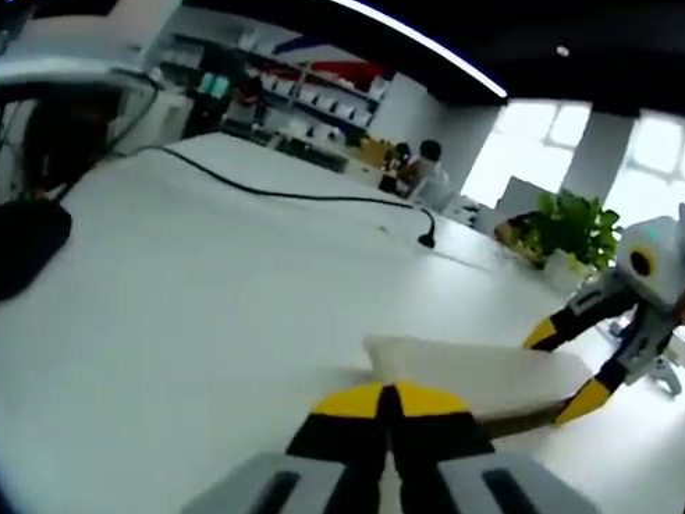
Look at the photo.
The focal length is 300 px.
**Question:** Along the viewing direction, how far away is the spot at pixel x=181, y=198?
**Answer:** ~28.7 cm

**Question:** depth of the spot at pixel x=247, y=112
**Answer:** ~380.5 cm

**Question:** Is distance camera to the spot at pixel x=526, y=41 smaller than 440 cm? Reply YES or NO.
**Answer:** YES

